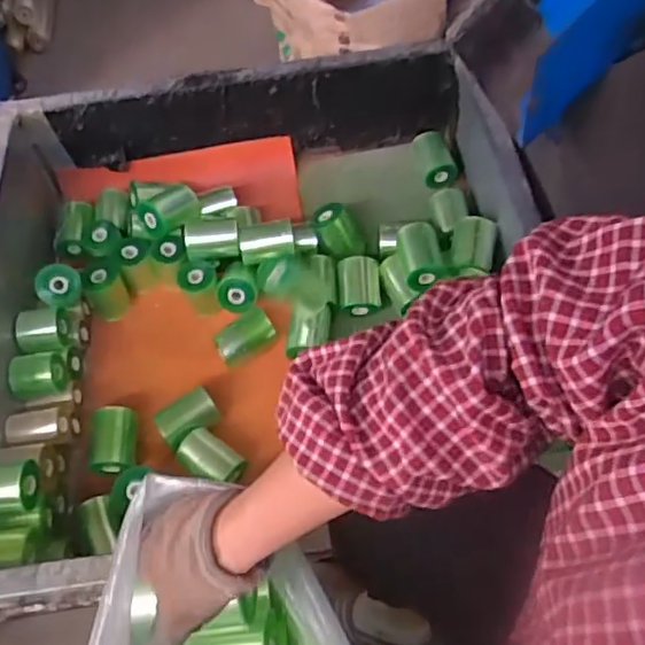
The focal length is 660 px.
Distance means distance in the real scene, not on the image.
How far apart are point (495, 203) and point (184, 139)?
555 mm

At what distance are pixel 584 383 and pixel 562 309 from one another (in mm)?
37

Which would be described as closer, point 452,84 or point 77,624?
point 77,624

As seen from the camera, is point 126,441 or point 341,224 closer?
point 126,441

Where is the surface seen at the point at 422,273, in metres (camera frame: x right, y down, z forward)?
(0.149, -0.072, 0.983)

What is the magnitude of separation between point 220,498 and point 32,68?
1.810 meters

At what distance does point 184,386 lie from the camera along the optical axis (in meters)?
1.043

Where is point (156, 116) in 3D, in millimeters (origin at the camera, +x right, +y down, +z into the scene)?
(-281, -349, 1123)

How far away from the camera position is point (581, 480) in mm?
294

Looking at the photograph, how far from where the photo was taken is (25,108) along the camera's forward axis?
1.087 metres

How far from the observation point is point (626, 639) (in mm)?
235

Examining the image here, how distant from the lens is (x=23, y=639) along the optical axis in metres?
0.831

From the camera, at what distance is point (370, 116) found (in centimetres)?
118.0

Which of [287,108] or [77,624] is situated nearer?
[77,624]

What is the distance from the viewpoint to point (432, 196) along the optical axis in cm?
113.5

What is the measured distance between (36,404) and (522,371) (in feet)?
2.751

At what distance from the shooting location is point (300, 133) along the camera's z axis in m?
1.197

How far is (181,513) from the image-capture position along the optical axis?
1.484 ft

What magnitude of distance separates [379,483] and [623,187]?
0.585m

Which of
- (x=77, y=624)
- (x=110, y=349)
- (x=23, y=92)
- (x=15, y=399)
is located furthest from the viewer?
(x=23, y=92)

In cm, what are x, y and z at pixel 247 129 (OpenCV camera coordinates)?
(-13.2, -34.0, 116.3)

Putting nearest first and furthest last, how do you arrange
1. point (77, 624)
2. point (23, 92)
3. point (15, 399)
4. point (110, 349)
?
1. point (77, 624)
2. point (15, 399)
3. point (110, 349)
4. point (23, 92)

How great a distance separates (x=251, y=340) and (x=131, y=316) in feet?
0.732
